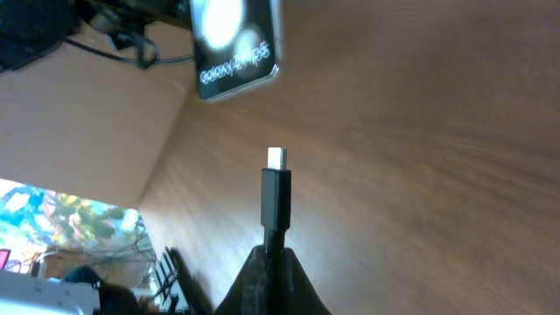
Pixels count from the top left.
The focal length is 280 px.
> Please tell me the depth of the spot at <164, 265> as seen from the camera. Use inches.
Estimated at 22.1 inches.
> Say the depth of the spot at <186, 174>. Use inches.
Maybe 26.5 inches.
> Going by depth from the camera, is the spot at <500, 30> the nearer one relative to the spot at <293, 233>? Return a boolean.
true
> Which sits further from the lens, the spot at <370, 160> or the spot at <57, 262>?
The spot at <57, 262> is deeper.
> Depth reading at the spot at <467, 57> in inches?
Maybe 10.9 inches.
